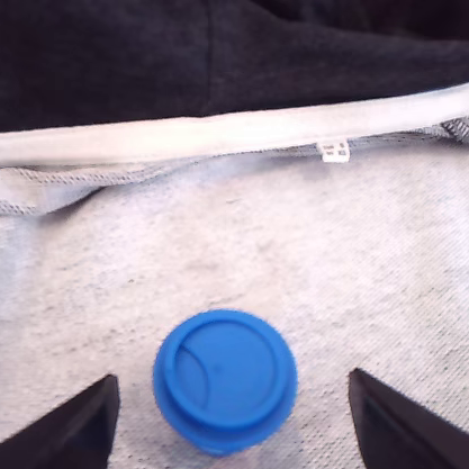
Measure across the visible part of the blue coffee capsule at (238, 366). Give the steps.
Actual size ≈ 3.7 cm
Edges: (176, 430), (276, 329)
Size in pixels = sqrt((276 - 176)^2 + (430 - 329)^2) = 142 px
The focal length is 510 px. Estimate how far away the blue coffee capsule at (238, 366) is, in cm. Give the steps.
Distance from the camera = focal length * actual size / size in pixels = 510 * 3.7 / 142 = 13.3 cm
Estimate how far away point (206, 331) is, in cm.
13.8
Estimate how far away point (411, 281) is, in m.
0.193
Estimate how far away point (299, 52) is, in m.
0.192
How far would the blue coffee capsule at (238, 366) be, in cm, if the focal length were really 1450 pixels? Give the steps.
Distance from the camera = focal length * actual size / size in pixels = 1450 * 3.7 / 142 = 37.8 cm
